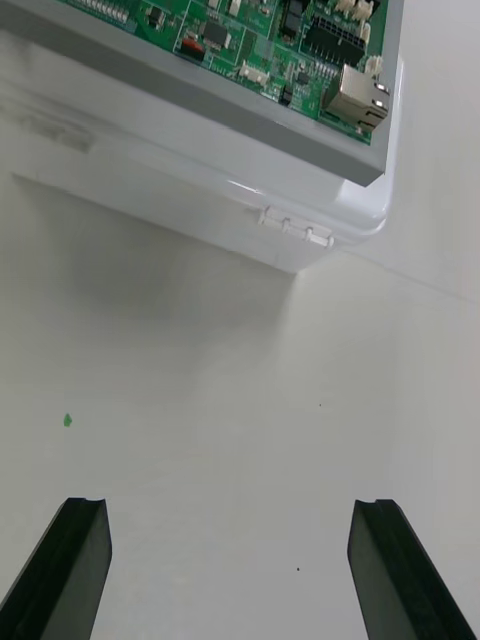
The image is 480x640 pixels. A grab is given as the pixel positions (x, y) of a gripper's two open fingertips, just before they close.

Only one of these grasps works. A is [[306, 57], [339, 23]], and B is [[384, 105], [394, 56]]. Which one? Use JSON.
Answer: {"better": "A", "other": "misses"}

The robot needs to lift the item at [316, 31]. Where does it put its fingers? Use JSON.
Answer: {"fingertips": [[264, 25], [391, 64]]}

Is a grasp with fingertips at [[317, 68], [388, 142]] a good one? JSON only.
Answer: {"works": true}

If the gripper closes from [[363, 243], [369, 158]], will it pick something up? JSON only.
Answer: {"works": false, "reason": "misses"}

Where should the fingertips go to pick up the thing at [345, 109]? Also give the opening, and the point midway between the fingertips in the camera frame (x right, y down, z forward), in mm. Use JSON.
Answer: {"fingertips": [[293, 86], [402, 123]], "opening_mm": 59, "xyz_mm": [54, -100, 181]}

